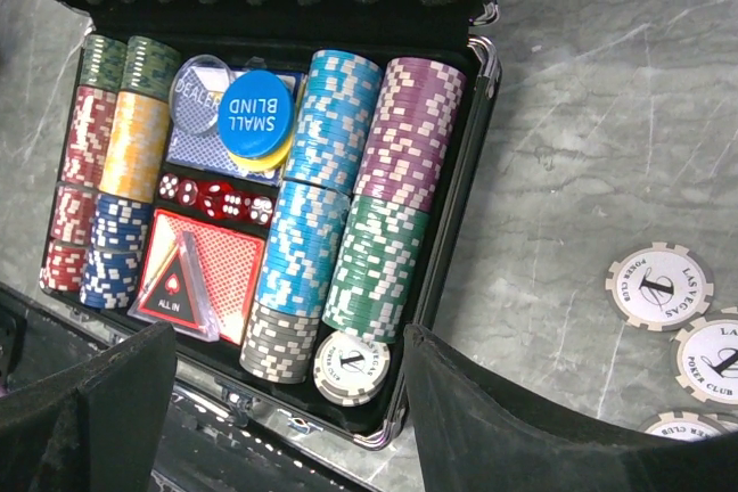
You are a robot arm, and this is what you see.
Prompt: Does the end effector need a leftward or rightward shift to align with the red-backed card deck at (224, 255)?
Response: left

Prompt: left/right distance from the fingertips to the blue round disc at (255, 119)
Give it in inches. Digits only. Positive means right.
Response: -0.9

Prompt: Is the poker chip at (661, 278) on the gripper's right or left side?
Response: right

